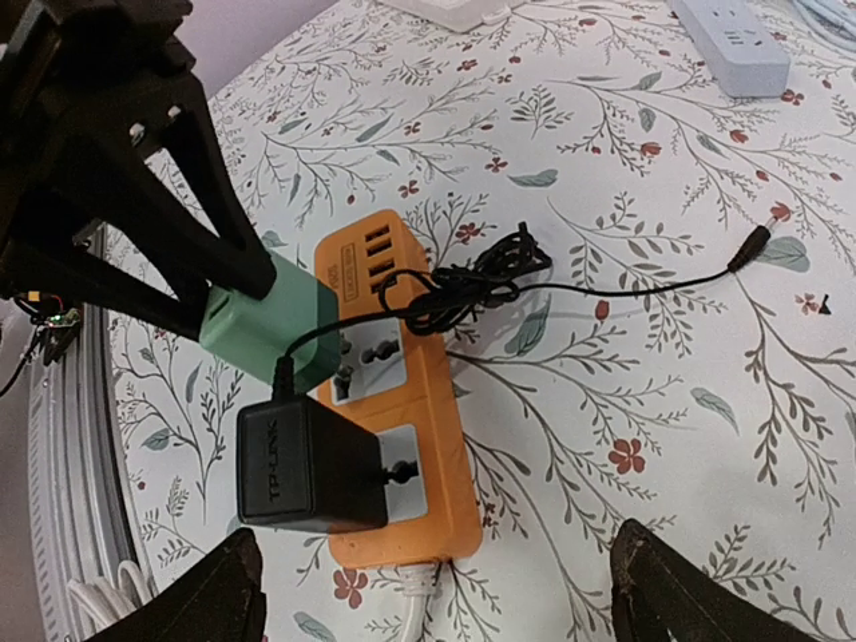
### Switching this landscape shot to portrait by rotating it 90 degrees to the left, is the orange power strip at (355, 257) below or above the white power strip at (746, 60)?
Below.

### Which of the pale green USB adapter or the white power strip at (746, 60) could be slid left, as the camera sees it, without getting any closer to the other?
The pale green USB adapter.

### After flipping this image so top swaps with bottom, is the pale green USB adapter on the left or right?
Left.

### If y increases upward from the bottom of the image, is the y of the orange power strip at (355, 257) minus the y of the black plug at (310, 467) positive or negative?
Positive.

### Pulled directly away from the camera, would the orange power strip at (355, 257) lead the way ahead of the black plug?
Yes.

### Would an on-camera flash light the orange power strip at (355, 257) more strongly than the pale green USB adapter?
No.

